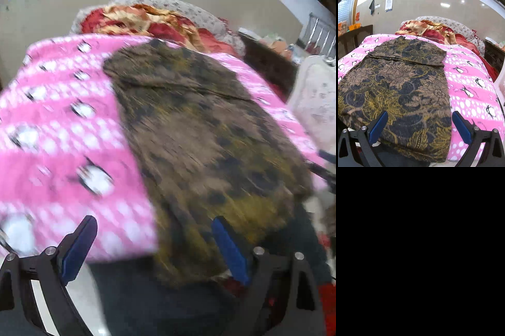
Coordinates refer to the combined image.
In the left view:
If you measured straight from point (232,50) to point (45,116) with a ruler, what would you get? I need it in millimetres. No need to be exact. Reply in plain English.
It's about 1265 millimeters.
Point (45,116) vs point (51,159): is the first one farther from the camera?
yes
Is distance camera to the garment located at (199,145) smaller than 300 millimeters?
yes
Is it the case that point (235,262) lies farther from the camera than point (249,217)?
no
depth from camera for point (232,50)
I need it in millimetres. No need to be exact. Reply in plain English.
877 millimeters, roughly.
